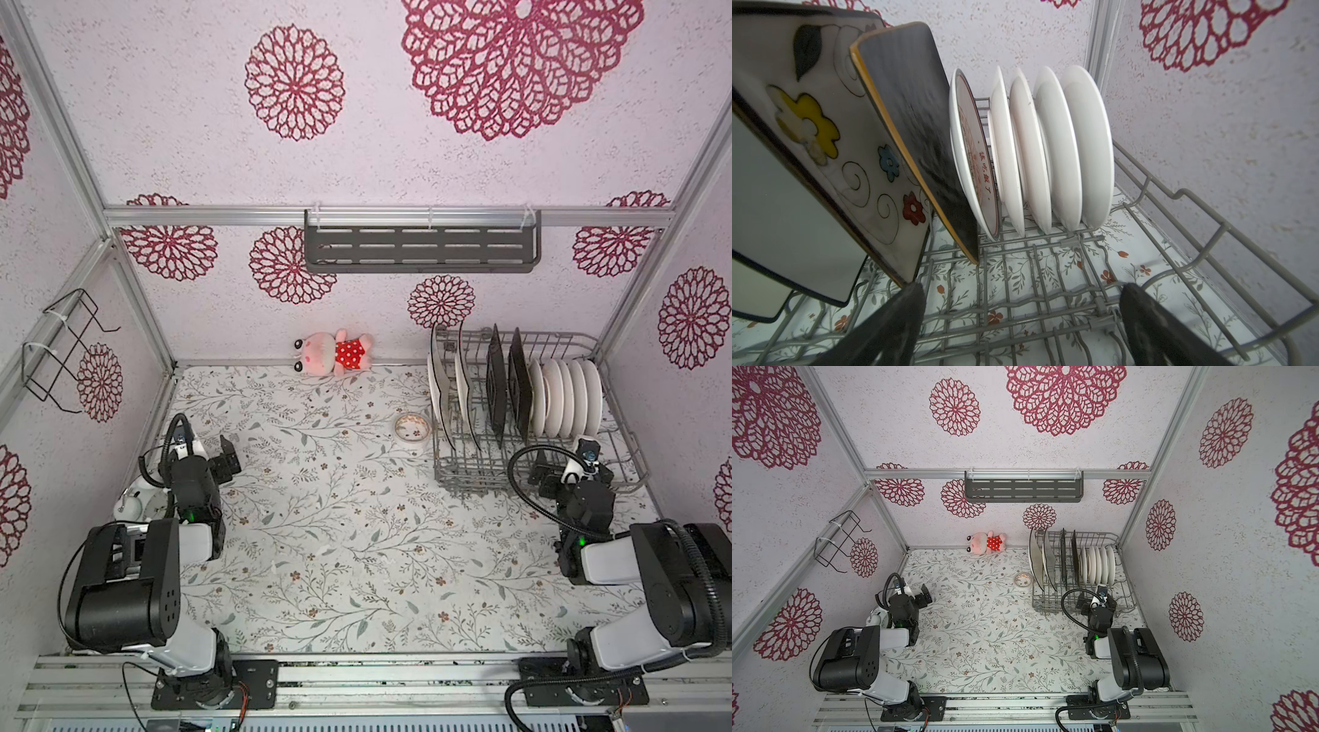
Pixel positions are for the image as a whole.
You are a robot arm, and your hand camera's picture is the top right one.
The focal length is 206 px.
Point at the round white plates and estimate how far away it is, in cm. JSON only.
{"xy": [1065, 142], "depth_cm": 16.5}
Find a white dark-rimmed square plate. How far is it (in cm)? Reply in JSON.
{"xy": [779, 222], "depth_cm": 15.8}
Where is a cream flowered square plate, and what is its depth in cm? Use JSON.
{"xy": [827, 127], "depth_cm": 14.8}
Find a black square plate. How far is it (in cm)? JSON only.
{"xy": [916, 110], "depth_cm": 16.2}
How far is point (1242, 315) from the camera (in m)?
0.195
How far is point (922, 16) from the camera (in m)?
0.360
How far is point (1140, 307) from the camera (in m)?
0.081
